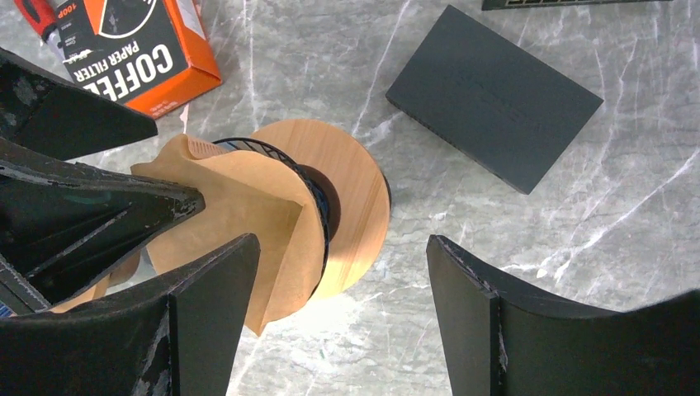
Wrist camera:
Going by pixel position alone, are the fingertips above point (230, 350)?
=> Yes.
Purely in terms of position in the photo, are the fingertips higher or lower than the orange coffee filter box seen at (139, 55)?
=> Lower.
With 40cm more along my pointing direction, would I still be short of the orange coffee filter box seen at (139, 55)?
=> No.
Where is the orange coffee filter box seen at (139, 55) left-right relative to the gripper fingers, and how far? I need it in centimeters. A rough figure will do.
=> Left: 22cm.
